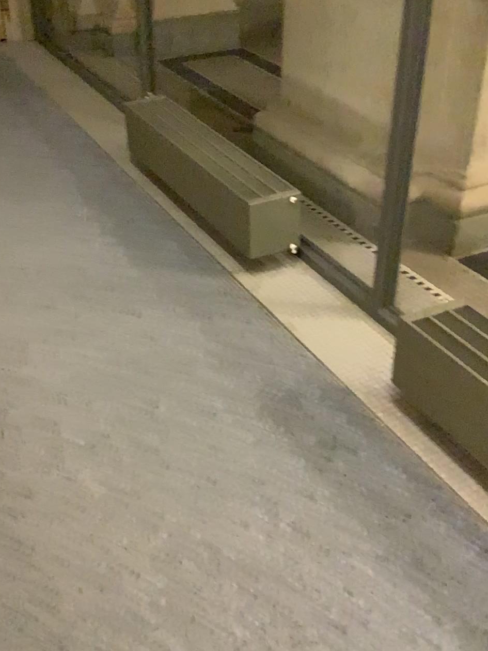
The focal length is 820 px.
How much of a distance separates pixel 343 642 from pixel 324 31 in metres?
2.29

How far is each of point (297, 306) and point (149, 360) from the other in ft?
1.78

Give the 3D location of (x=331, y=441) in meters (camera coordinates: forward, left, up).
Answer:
(2.11, -0.22, -0.30)

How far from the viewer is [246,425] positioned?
2161mm

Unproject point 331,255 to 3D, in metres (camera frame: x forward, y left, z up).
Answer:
(2.99, -0.32, 0.25)

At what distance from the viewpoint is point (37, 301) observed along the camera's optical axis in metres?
2.68

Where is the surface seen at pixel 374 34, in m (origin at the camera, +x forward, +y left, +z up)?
(2.86, -0.45, 1.01)

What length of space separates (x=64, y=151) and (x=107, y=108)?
0.52m

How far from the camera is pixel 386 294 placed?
266cm

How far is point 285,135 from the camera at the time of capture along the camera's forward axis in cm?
347

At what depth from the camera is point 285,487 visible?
1.97 m

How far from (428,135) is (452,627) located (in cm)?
185

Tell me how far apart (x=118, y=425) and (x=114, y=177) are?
1.71m

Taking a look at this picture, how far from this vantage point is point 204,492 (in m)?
1.96

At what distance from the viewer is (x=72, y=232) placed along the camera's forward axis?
10.2ft

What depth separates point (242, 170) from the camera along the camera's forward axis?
2916 mm

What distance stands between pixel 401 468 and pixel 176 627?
27.4 inches

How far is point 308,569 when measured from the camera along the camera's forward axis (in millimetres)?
1760
